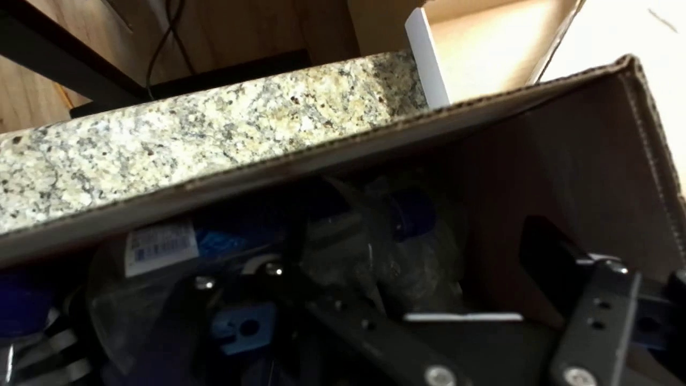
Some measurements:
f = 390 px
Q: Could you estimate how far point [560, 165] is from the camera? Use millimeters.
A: 171
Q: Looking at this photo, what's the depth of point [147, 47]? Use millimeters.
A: 1181
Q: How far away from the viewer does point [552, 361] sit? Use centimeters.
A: 7.4
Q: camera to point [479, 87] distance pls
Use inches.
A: 15.3
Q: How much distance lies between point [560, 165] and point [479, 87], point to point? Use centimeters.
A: 24.0
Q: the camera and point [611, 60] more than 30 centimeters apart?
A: Yep
